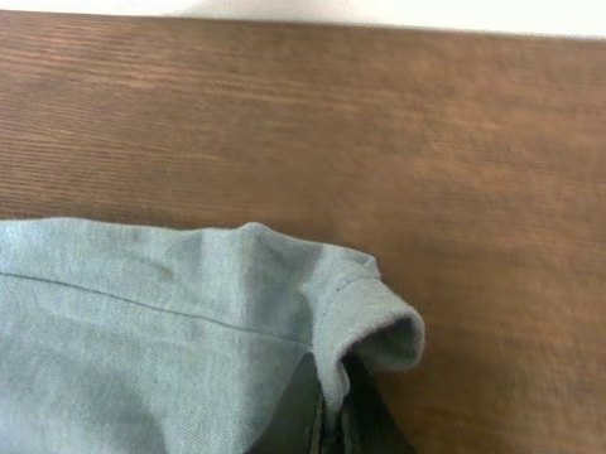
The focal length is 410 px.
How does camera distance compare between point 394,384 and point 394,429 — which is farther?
point 394,384

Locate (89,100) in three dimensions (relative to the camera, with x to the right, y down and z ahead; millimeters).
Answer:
(-78, -46, 153)

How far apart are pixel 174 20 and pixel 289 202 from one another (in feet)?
0.307

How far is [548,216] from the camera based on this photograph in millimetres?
106

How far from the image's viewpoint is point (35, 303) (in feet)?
0.404

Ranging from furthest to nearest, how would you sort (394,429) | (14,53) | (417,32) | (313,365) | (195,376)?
(14,53) → (417,32) → (195,376) → (313,365) → (394,429)

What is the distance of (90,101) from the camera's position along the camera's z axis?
0.502ft

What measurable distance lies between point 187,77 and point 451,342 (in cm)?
12.3

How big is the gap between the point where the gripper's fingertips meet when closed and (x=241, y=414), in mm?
24

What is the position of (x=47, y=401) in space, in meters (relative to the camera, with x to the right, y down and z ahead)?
(-0.067, 0.046, 0.111)

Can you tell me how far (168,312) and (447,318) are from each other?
2.94 inches

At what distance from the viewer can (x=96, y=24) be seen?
16.8 cm

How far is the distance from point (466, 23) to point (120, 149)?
0.123 metres

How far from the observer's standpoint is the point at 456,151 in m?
0.118

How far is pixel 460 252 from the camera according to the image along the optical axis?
0.351 ft

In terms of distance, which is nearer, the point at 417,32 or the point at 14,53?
the point at 417,32

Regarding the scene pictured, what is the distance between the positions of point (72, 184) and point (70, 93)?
1.57 inches

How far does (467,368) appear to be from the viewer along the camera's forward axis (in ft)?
0.318

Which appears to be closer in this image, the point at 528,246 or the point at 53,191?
the point at 528,246

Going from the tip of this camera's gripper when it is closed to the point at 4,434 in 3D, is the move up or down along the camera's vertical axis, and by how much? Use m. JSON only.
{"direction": "down", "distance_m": 0.019}

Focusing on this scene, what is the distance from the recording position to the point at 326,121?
130mm

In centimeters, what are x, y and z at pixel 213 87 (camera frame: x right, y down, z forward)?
(-3.1, -4.8, 14.4)

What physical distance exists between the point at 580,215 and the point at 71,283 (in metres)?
0.144

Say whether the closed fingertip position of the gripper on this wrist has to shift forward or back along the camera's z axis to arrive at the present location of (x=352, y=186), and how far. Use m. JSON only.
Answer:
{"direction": "forward", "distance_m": 0.026}

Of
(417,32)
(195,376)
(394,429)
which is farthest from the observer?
(417,32)

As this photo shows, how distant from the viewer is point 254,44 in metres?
0.148

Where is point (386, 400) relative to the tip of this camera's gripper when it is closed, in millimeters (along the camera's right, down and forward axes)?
(14, 8, 4)
